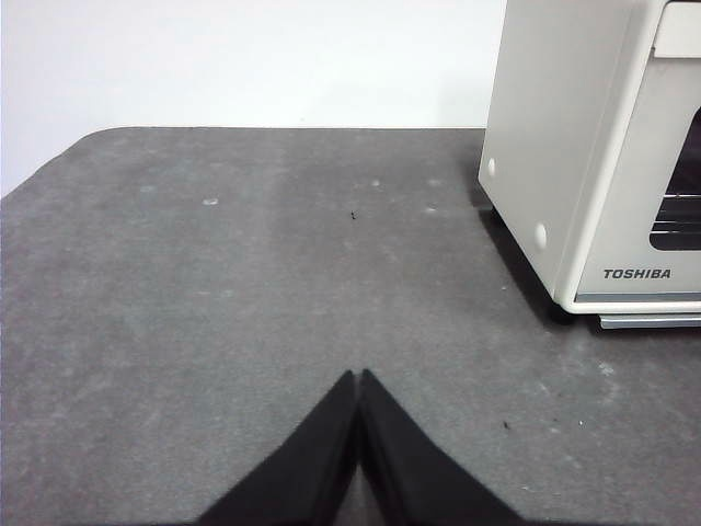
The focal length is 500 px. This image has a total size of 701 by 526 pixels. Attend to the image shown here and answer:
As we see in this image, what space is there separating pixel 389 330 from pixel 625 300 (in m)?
0.148

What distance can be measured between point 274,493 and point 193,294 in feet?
1.017

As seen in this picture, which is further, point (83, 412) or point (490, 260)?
point (490, 260)

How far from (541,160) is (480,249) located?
114 millimetres

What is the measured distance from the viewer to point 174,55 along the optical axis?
644 mm

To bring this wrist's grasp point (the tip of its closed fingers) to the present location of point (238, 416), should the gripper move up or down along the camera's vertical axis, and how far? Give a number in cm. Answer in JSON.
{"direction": "down", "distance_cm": 5.3}

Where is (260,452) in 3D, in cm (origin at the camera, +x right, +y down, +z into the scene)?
(-5.0, 9.4, 25.0)

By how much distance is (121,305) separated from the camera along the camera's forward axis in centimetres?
35.1

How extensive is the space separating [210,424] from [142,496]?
0.046 m

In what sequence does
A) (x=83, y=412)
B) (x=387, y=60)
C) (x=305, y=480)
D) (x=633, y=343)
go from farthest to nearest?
(x=387, y=60) → (x=633, y=343) → (x=83, y=412) → (x=305, y=480)

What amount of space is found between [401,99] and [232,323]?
1.542 ft

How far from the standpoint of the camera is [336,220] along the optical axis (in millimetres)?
466

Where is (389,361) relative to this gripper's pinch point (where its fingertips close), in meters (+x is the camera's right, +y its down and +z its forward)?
(0.018, 0.031, 0.184)

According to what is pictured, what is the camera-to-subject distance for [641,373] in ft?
0.993

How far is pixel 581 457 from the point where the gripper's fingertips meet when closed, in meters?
0.182

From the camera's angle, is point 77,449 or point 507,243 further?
point 507,243

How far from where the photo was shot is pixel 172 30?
628 mm

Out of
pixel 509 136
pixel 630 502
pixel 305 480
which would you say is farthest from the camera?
pixel 509 136

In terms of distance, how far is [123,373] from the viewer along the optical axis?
29.5cm

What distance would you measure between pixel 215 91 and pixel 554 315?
1.749 feet

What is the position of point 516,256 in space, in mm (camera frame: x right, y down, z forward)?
(131, -6, 416)

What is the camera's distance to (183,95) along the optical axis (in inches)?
26.43

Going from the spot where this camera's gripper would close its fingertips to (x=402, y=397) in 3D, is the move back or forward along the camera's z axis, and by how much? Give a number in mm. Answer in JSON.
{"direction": "forward", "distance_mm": 160}

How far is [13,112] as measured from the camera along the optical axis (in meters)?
0.667

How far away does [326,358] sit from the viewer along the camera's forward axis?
30.8cm

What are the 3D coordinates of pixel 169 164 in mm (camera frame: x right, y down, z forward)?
(-220, -115, 580)

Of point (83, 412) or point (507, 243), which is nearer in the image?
point (83, 412)
